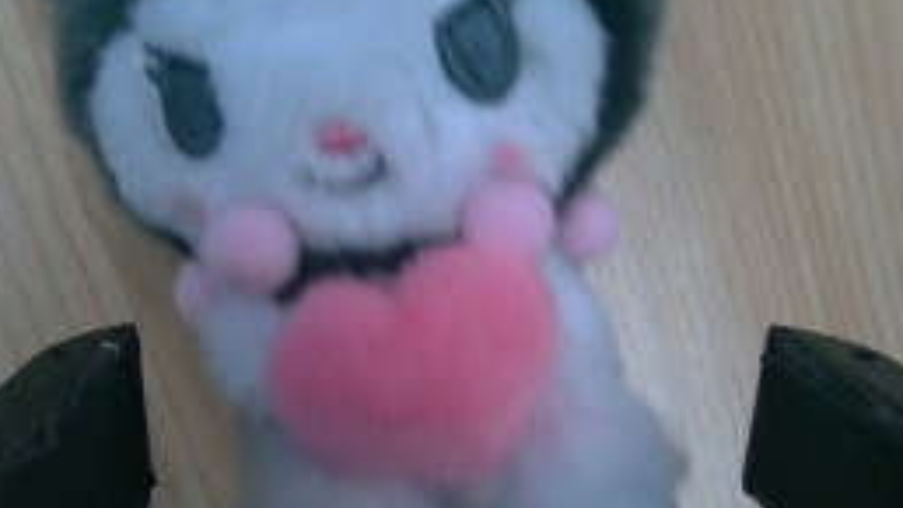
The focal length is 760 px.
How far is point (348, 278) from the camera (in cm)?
7.9
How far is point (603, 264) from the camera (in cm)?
12.9
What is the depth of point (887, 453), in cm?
7.0
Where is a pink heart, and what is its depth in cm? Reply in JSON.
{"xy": [411, 366], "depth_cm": 8.0}
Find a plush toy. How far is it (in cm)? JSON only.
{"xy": [351, 68], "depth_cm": 8.2}
